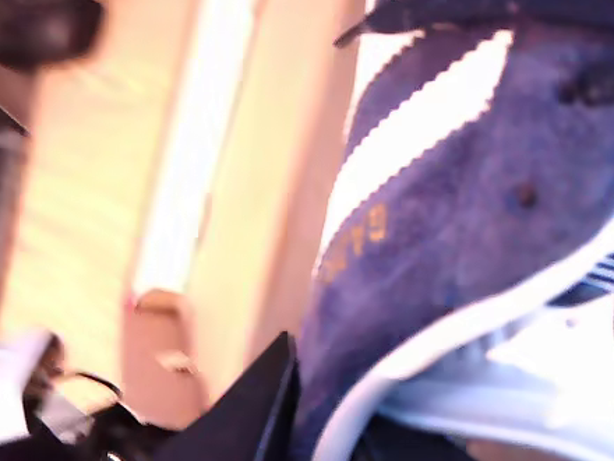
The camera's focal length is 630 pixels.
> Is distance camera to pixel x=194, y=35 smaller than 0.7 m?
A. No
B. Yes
B
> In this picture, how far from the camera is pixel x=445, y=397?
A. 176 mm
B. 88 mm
B
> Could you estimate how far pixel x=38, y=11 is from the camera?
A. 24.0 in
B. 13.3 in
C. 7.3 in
A
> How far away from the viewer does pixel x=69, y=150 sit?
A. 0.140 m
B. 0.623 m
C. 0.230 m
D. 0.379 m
B
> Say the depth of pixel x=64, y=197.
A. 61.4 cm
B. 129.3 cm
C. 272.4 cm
A
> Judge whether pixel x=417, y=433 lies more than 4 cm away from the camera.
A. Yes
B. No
A
